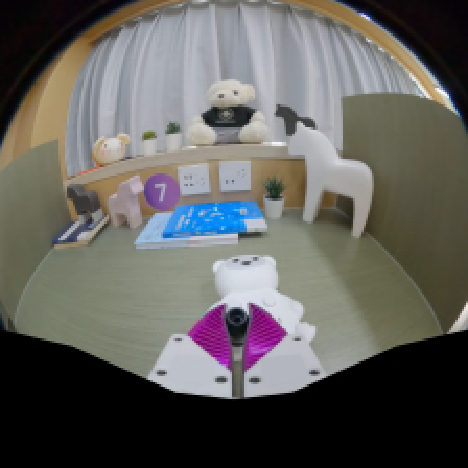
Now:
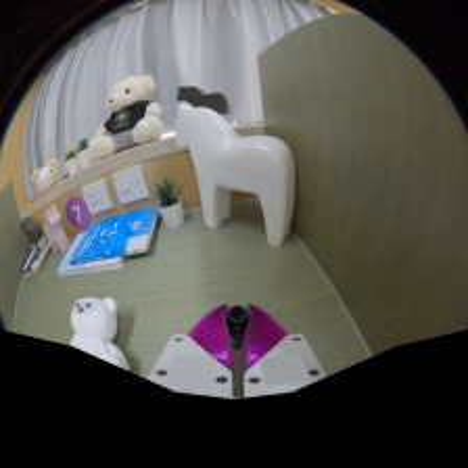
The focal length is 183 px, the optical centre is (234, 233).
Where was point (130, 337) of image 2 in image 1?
hidden
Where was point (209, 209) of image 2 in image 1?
[311, 207]
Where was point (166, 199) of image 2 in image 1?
[275, 193]
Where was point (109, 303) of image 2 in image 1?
[271, 260]
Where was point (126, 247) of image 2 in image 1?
[246, 225]
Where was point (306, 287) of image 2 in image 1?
[381, 261]
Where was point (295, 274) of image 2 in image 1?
[374, 254]
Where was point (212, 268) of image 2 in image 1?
[322, 247]
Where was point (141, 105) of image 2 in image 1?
[245, 109]
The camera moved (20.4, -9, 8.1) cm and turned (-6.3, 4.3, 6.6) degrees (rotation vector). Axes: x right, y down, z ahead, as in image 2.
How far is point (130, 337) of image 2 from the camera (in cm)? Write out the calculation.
Same point in image 1: hidden, so can't triangulate
Depth by eye ≈ 19.8 cm
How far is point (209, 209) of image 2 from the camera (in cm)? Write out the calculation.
Same point in image 1: (311, 207)
Lens distortion: too large to triangulate
Depth by eye ≈ 36.3 cm
